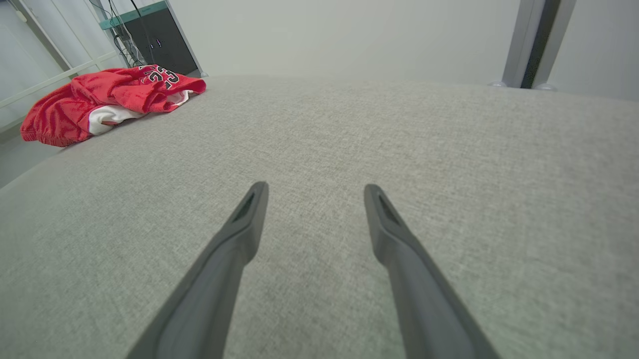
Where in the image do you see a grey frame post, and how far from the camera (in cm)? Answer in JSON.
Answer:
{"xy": [529, 39], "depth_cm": 39.6}

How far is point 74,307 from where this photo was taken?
12.1 centimetres

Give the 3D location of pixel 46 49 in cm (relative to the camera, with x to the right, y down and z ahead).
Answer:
(-200.2, -93.5, 168.7)

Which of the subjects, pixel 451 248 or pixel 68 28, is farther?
pixel 68 28

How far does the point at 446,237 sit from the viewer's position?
0.11m

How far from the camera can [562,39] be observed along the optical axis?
372 mm

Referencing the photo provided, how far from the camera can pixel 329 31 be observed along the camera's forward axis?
571mm

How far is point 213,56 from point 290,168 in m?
0.86

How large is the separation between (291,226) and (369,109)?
14.2 centimetres

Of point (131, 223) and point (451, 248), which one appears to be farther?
point (131, 223)

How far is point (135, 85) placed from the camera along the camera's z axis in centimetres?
34.1

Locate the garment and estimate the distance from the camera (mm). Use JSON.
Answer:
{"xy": [105, 100], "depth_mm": 312}

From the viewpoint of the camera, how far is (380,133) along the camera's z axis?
7.47 inches

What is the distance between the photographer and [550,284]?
0.09 metres

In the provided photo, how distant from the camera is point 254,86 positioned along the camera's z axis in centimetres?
36.6

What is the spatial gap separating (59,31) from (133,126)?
2.41 m

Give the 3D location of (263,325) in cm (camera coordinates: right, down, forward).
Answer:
(-2.2, 6.1, 9.8)

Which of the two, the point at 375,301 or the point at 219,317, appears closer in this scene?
the point at 219,317

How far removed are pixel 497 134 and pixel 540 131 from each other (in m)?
0.03
